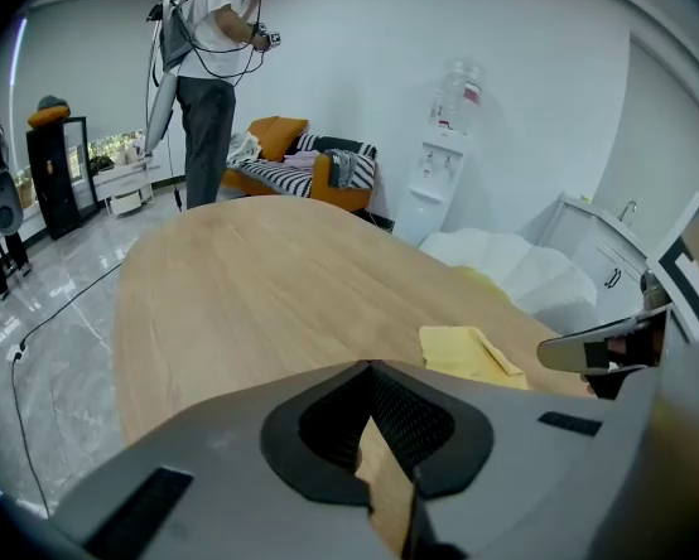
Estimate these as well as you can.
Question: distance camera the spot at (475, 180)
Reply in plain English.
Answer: The spot at (475, 180) appears at a camera distance of 41.3 in.

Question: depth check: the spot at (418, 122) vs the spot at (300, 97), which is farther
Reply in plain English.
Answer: Depth comparison of the spot at (418, 122) and the spot at (300, 97): the farther is the spot at (300, 97).

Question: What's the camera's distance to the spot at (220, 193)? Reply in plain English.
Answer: The range from the camera to the spot at (220, 193) is 66.2 in.

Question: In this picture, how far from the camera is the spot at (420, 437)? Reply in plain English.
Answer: The camera is separated from the spot at (420, 437) by 2.6 in.

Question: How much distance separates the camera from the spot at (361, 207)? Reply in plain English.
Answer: The spot at (361, 207) lies at roughly 57.9 in from the camera.

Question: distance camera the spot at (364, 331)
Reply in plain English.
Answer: Looking through the camera, the spot at (364, 331) is about 8.2 in away.

